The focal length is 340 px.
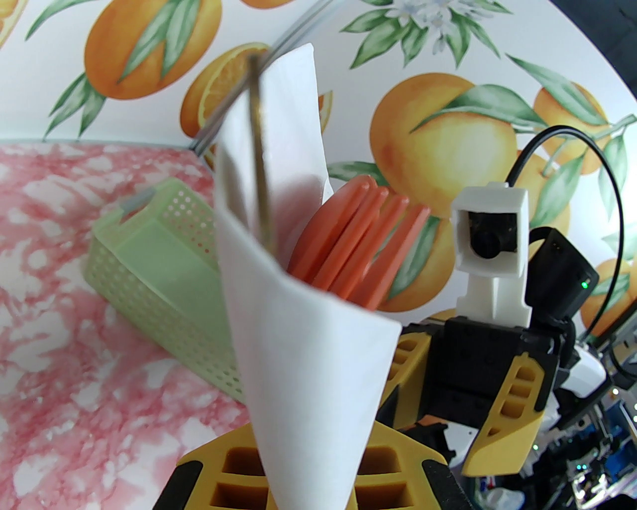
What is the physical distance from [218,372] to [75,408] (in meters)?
0.18

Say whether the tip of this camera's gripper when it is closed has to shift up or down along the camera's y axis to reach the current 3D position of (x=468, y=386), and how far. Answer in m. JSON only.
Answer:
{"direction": "down", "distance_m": 0.033}

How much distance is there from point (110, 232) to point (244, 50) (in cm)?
51.0

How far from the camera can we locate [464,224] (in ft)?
0.52

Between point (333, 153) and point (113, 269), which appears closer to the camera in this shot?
point (113, 269)

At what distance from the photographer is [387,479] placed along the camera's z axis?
55 millimetres

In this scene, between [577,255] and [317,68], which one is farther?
[317,68]

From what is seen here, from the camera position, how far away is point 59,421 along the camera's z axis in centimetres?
20.9

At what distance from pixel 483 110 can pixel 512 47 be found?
0.18m

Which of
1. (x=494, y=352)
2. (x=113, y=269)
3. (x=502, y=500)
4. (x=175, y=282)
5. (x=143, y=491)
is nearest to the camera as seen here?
(x=494, y=352)

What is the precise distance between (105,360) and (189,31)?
55.0 cm

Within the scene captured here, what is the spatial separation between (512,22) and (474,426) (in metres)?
0.77

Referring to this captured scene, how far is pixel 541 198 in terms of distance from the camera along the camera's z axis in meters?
0.55

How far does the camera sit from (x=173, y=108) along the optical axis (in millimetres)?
632

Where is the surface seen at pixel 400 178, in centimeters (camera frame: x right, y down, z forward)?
(18.3, -15.8, 65.4)

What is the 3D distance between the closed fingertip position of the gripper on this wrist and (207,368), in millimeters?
310

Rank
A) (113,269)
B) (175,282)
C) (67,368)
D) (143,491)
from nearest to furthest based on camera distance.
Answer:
(143,491), (67,368), (113,269), (175,282)

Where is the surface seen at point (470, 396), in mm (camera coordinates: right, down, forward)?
(97, 85, 174)

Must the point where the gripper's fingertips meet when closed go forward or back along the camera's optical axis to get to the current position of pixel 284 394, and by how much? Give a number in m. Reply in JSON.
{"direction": "back", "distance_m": 0.055}

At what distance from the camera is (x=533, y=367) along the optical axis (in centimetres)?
12.8

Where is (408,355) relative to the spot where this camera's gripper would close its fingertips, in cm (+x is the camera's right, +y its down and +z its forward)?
(5.6, 0.6, 7.2)

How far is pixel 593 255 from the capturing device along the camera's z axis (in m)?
0.51

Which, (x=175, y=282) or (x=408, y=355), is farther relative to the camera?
(x=175, y=282)

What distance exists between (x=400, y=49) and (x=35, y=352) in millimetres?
799

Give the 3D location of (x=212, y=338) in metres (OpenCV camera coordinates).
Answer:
(-0.103, 0.087, 0.336)

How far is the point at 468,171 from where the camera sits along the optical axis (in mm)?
600

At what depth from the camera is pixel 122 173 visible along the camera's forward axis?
50.9 cm
